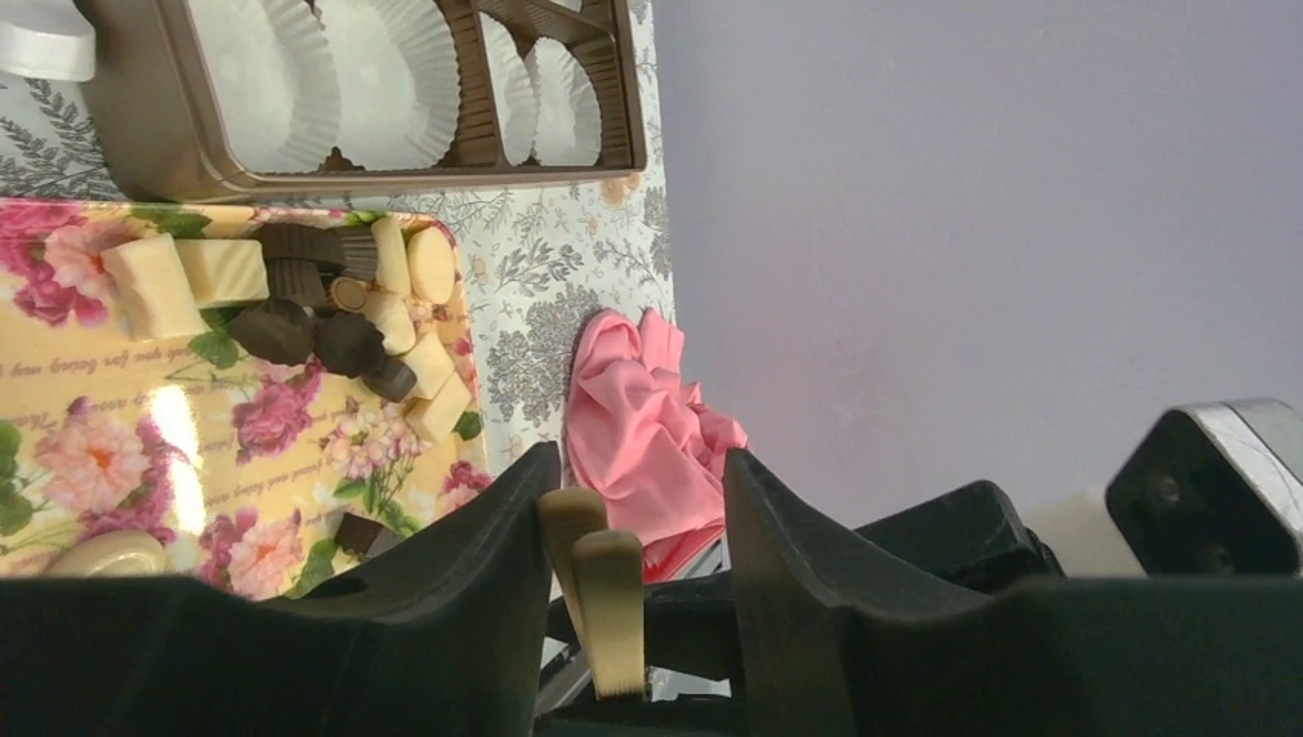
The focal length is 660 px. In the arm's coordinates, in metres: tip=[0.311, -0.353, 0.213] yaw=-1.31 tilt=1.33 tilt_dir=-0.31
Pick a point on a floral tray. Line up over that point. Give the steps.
Floral tray: at (174, 438)
Going straight down, the gripper lands at: (138, 445)
Error right in the picture ≈ 0.012 m
Error up in the picture ≈ 0.003 m
Picture right, in the arm's axes = (cos(yaw), sin(yaw)) = (cos(-1.31), sin(-1.31)) = (0.258, -0.966)
Picture up, in the arm's axes = (-sin(yaw), cos(yaw)) = (0.966, 0.258)
Move = error right · picture right + error up · picture up = 0.012 · (0.258, -0.966) + 0.003 · (0.966, 0.258) = (0.006, -0.011) m
Goal = tip + move = (0.311, -0.353) + (0.006, -0.011) = (0.317, -0.364) m
Length of the move = √(0.006² + (-0.011)²) = 0.013 m
Lined up already (within 0.02 m)? 0.013 < 0.02, so yes
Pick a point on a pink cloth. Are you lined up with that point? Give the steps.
Pink cloth: at (649, 441)
Going straight down, the gripper lands at: (138, 445)
Error right in the picture ≈ 0.307 m
Error up in the picture ≈ -0.002 m
Picture right, in the arm's axes = (cos(yaw), sin(yaw)) = (cos(-1.31), sin(-1.31)) = (0.258, -0.966)
Picture up, in the arm's axes = (-sin(yaw), cos(yaw)) = (0.966, 0.258)
Move = error right · picture right + error up · picture up = 0.307 · (0.258, -0.966) + (-0.002) · (0.966, 0.258) = (0.077, -0.297) m
Goal = tip + move = (0.311, -0.353) + (0.077, -0.297) = (0.388, -0.650) m
Length of the move = √(0.077² + (-0.297)²) = 0.307 m
Lined up (within 0.02 m)? 0.307 ≥ 0.02, so no
